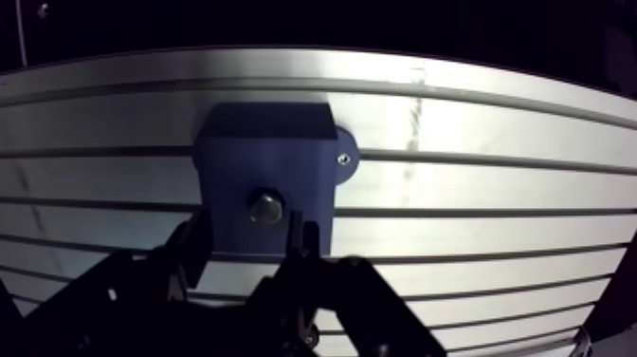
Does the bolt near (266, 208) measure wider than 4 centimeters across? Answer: no
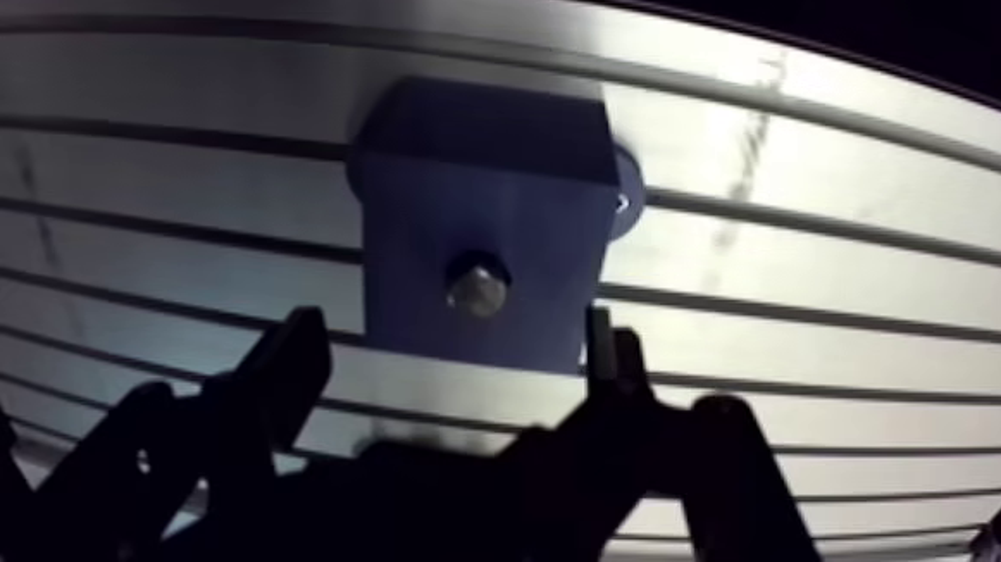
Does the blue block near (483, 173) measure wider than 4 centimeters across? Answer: yes
